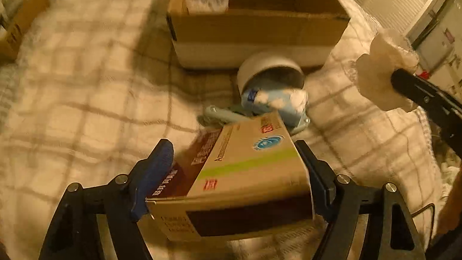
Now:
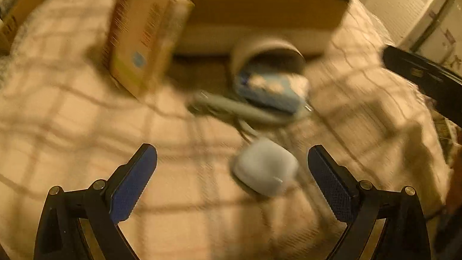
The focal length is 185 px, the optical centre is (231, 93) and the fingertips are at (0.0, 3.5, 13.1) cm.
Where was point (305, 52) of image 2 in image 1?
[305, 66]
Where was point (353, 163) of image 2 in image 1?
[343, 171]
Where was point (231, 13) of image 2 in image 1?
[237, 33]
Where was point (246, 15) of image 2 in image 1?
[252, 35]
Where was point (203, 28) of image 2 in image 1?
[211, 45]
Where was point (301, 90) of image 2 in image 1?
[301, 105]
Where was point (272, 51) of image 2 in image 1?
[275, 68]
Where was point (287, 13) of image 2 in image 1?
[289, 32]
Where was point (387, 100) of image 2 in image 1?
[380, 114]
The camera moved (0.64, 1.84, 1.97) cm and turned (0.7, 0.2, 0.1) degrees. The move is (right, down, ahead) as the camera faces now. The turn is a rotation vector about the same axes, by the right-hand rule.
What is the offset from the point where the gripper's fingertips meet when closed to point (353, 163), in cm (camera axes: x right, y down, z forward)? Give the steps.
Match in image 1: (343, 171)
Lens distortion: too large to triangulate
Depth by eye ≈ 12.6 cm
Right of the camera ≈ 10.5 cm
Down from the camera ≈ 6.0 cm
From the fingertips = (right, down, depth) − fingertips = (10.5, 6.0, 12.6) − (0.0, 3.5, 13.1) = (10.5, 2.5, -0.5) cm
Between the fingers? no
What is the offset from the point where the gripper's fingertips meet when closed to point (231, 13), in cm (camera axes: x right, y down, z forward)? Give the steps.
Match in image 1: (237, 33)
Lens distortion: too large to triangulate
Depth by eye ≈ 17.5 cm
Right of the camera ≈ 0.0 cm
Down from the camera ≈ -8.1 cm
From the fingertips = (right, down, depth) − fingertips = (0.0, -8.1, 17.5) − (0.0, 3.5, 13.1) = (0.0, -11.6, 4.4) cm
Between the fingers? no
